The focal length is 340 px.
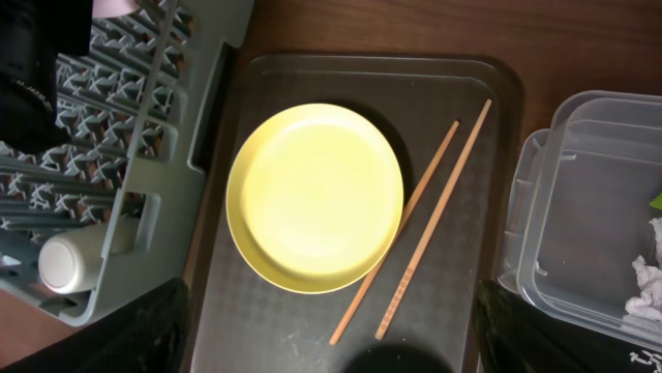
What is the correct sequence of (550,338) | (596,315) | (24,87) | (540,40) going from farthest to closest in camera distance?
(540,40), (596,315), (24,87), (550,338)

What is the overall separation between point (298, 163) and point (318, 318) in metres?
0.157

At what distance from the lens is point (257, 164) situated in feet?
1.202

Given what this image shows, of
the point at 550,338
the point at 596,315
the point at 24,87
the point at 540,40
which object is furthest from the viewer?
the point at 540,40

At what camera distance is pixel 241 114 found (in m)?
0.388

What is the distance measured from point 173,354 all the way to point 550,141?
21.7cm

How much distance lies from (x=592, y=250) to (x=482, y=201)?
0.289ft

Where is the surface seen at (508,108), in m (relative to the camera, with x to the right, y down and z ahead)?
(0.161, -0.068, 0.298)

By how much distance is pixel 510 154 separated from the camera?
0.292m

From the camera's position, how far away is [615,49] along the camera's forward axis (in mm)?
279

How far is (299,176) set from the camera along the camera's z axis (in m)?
0.353

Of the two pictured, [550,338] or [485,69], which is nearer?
[550,338]

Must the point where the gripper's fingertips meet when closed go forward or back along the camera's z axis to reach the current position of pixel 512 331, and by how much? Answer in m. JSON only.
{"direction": "back", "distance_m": 0.024}

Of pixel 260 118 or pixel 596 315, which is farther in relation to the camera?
pixel 260 118

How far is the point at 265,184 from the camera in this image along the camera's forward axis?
1.193ft

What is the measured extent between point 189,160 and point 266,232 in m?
0.115

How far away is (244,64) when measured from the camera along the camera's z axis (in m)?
0.398

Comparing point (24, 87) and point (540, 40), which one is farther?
point (540, 40)

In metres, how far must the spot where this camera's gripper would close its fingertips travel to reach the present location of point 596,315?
0.209

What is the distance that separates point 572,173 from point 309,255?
0.798ft

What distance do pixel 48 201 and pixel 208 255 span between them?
25.8 cm

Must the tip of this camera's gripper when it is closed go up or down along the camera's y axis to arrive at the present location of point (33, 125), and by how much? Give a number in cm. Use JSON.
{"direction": "up", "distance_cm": 7.1}

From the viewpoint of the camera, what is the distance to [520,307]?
77 millimetres

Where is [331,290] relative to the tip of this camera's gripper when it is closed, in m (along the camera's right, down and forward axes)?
(0.003, 0.063, 0.217)

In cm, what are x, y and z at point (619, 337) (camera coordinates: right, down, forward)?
(15.9, 8.3, 18.2)

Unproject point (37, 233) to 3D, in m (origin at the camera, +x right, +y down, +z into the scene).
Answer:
(-0.306, 0.051, 0.351)

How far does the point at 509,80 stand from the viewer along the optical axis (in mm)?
301
